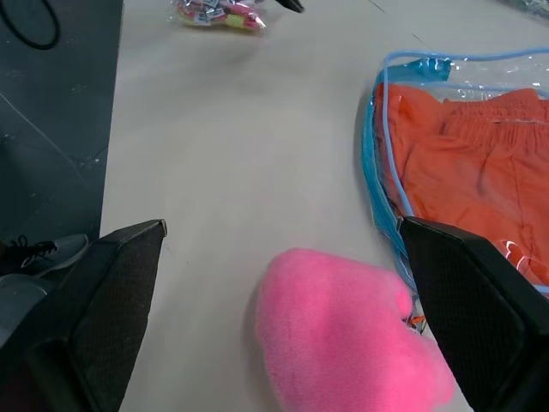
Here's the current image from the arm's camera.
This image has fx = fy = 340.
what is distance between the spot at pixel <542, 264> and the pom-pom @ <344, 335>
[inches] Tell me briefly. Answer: My estimate is 6.1 in.
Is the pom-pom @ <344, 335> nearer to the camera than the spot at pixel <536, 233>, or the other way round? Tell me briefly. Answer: That would be the pom-pom @ <344, 335>.
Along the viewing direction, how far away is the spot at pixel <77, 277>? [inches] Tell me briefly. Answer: About 2.5 in from the camera.
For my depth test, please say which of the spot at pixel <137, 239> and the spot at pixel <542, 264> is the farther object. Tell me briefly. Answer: I think the spot at pixel <542, 264>.
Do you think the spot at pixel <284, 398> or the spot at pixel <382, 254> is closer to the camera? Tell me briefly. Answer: The nearer one is the spot at pixel <284, 398>.
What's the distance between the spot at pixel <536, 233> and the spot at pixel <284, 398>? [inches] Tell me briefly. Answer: That's roughly 7.9 in.
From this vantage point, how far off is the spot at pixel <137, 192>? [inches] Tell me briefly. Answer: Looks like 10.0 in.
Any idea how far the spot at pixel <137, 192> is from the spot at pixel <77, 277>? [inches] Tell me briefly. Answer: Approximately 7.9 in.
